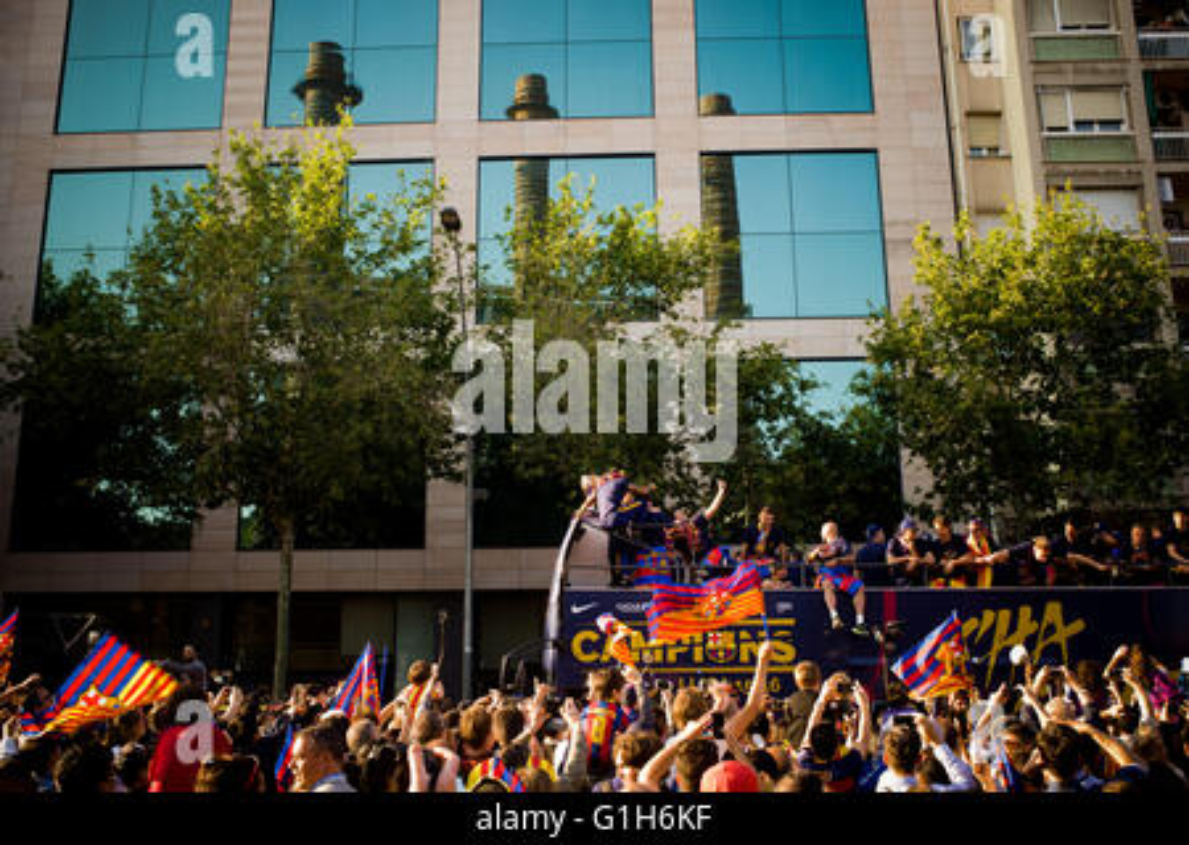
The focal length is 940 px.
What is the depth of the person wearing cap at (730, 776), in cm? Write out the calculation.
Opposite edges: (700, 781), (760, 780)
Actual span ≈ 27.5 cm
Span in the image = √((760 − 700)² + (781 − 780)²) = 60 px
Depth = focal length × actual span / span in the image = 940 × 27.5 / 60 = 430.8 cm
